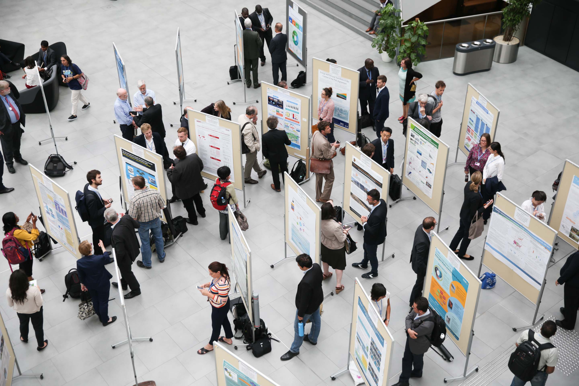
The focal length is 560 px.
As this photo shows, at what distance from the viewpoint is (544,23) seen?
15.2 meters

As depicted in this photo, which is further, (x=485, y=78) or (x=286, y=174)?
(x=485, y=78)

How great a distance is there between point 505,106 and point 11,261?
433 inches

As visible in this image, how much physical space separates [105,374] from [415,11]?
1188 centimetres

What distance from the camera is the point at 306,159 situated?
36.6 feet

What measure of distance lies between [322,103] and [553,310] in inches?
224

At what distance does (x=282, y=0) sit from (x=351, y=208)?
11113mm

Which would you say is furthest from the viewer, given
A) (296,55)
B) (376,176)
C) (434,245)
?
(296,55)

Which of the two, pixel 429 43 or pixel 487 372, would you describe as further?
pixel 429 43

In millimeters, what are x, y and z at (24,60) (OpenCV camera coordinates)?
(-7305, -3660, 15492)

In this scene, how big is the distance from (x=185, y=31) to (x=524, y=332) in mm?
13618

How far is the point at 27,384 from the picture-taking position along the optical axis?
7680 mm

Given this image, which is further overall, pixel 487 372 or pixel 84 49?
pixel 84 49

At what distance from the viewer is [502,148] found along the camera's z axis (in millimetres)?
12031

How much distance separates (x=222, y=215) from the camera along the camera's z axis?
9.64 metres

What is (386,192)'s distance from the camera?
861 cm

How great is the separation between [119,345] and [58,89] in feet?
26.8

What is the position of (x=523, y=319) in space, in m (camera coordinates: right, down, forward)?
(3.50, 1.89, 8.41)

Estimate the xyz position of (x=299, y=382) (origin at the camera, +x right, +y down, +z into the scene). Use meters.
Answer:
(0.14, 2.56, 7.59)

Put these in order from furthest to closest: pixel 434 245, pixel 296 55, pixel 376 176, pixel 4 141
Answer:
pixel 296 55 → pixel 4 141 → pixel 376 176 → pixel 434 245

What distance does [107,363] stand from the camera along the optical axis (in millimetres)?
7941

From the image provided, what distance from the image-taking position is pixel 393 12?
14211 mm

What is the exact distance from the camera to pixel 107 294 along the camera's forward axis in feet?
26.8
